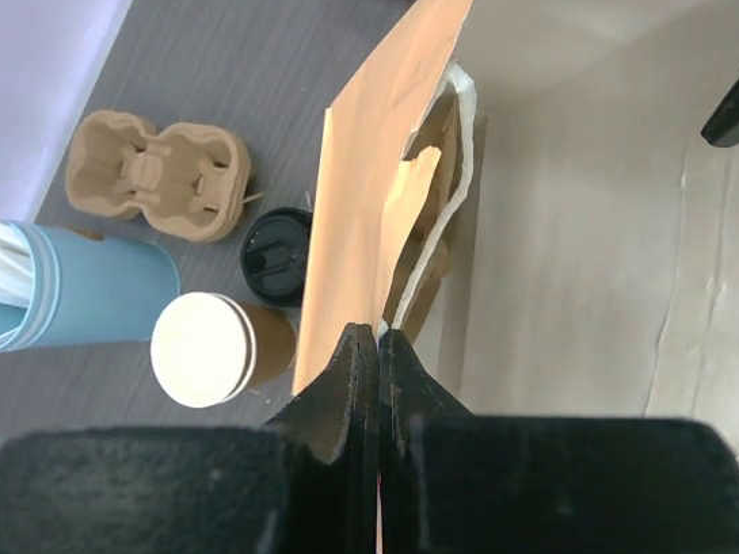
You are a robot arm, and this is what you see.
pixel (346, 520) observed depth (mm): 57
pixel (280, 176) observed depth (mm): 517
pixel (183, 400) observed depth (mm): 414
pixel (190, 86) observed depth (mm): 568
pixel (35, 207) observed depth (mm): 657
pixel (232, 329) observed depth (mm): 405
